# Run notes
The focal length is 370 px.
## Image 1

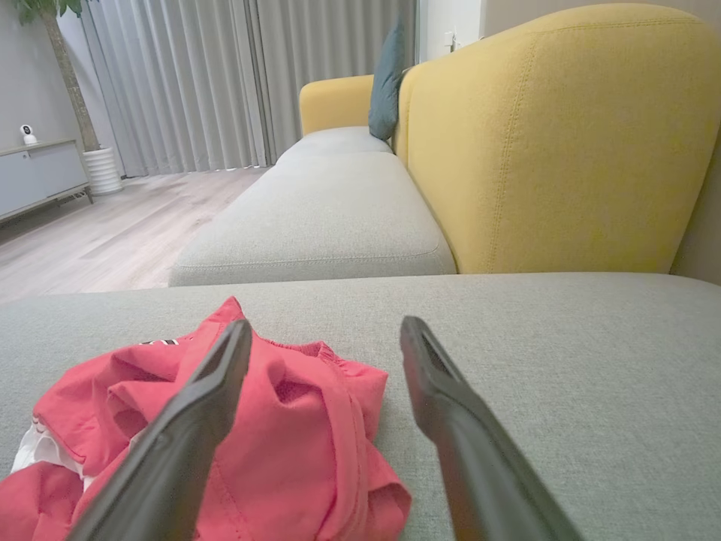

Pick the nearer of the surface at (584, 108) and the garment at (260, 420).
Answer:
the garment at (260, 420)
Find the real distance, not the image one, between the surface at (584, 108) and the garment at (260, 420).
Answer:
~57.0 centimeters
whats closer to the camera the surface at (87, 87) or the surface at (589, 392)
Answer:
The surface at (589, 392).
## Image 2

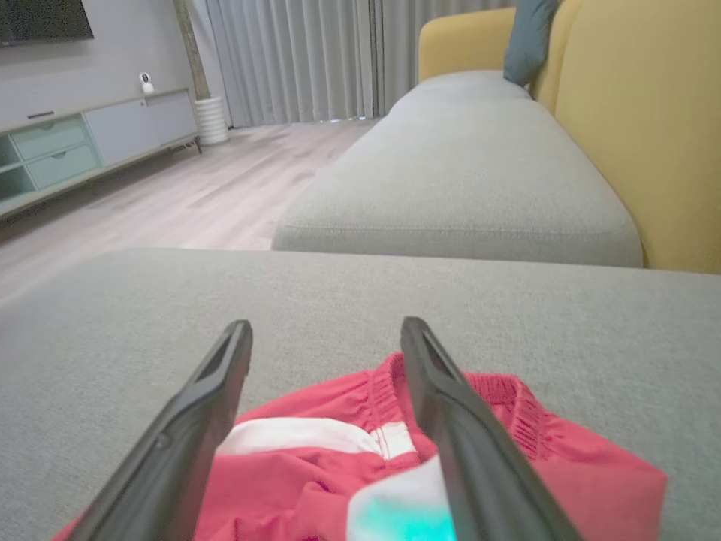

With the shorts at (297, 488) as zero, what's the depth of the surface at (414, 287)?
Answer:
Close to 17.8 centimeters.
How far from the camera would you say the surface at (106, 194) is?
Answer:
The camera is 225.3 centimeters from the surface at (106, 194).
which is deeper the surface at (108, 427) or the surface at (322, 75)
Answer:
The surface at (322, 75) is further.
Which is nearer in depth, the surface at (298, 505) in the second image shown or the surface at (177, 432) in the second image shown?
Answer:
The surface at (177, 432) in the second image shown is closest.
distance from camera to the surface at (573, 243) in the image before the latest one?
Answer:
58.9 centimeters.
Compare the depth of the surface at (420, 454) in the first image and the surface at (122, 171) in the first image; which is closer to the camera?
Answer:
The surface at (420, 454) in the first image is in front.
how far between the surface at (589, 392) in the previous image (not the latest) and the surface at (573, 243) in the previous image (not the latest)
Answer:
Around 35.5 centimeters, point to point.
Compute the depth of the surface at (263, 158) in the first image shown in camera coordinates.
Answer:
The depth is 375.1 centimeters.
